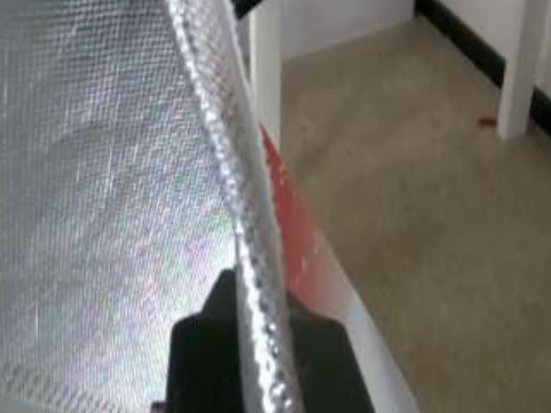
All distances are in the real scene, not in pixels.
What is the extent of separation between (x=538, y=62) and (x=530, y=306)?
0.450m

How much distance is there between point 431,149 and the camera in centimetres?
122.1

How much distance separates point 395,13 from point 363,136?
395 millimetres

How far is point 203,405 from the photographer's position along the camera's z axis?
10.1 cm

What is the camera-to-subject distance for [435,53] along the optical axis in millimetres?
1448

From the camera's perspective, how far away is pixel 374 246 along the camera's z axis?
1058 mm

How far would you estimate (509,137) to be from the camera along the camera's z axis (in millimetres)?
1221

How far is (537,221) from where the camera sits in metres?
1.074

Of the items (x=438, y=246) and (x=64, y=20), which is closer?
(x=64, y=20)

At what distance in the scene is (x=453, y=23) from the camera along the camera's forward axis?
58.36 inches

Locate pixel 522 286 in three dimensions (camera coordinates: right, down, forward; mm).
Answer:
(408, 103, 980)

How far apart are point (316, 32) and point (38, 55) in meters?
1.379

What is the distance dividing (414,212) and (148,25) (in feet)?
3.278

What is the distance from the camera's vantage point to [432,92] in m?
1.348

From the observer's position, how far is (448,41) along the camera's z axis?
4.833 ft

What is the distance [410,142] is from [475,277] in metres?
0.315

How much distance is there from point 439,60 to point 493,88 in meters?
0.147

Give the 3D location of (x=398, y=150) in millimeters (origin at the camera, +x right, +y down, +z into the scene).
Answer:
(253, -85, 1230)

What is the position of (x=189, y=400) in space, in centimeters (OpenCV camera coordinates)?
(-1.6, 2.7, 10.1)
